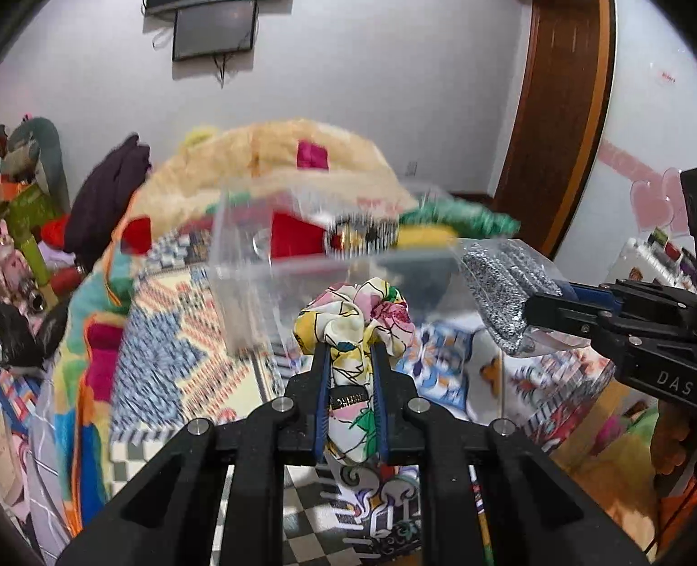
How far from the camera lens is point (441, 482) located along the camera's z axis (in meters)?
0.049

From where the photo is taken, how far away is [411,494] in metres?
0.123

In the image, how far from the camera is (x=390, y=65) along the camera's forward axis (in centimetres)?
121.2

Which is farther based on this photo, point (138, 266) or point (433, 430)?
point (138, 266)

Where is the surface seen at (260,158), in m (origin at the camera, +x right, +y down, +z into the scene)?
(-0.212, -0.297, 0.599)

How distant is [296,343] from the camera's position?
20.5 cm

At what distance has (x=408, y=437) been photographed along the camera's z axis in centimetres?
6.9

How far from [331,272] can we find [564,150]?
6.674ft

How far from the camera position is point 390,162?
1651 millimetres

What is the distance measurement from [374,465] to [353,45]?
5.443 ft

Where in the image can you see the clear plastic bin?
(243, 270)

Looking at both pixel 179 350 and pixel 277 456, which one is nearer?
pixel 277 456

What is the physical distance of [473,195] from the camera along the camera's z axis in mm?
2073

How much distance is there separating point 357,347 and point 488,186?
2.464 m

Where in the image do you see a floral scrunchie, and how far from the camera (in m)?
(352,319), 0.120 m

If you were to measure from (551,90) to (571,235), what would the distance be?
121.0cm

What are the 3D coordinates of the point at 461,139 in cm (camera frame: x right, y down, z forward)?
(81.5, -103.8, 170.2)

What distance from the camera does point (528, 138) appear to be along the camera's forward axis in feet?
5.131

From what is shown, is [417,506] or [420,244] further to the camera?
[420,244]

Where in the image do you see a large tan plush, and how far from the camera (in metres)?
(279, 156), 0.615 metres
